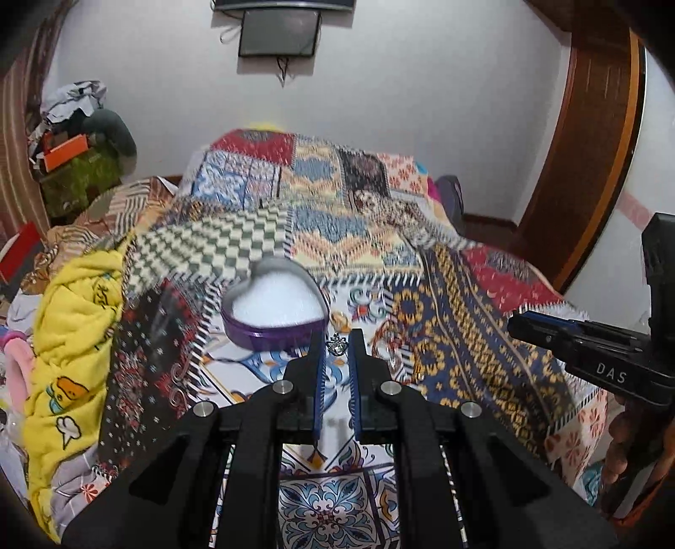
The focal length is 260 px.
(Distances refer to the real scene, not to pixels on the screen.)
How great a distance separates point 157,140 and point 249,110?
0.608 m

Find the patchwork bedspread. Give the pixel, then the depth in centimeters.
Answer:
(464, 338), 28.1 centimeters

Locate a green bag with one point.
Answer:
[80,178]

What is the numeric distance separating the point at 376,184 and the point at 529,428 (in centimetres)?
69.0

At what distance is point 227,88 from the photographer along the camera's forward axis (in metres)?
1.058

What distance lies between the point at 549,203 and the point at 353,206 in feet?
6.316

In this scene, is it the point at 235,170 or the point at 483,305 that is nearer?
the point at 483,305

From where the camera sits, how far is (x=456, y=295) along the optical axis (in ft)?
1.060

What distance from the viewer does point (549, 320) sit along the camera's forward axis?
0.142m

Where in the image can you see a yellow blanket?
(71, 338)

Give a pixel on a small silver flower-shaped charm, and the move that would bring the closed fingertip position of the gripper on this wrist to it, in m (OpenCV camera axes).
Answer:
(336,346), offset (-0.002, 0.036, 0.113)

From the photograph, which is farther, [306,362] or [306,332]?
[306,332]

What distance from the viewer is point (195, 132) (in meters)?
1.180

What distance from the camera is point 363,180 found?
2.296 ft

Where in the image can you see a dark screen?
(278, 33)

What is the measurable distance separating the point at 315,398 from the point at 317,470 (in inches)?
4.72

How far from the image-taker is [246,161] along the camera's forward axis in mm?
612

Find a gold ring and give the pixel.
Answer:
[341, 320]

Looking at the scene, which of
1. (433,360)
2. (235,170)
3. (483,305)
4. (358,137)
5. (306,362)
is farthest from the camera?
(358,137)

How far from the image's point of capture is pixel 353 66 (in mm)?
1085

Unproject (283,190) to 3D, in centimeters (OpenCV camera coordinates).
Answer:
(-13.6, -20.1, 60.6)

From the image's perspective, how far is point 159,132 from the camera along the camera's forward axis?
110.7 centimetres

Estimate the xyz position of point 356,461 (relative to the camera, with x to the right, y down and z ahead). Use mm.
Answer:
(13, 138, 153)
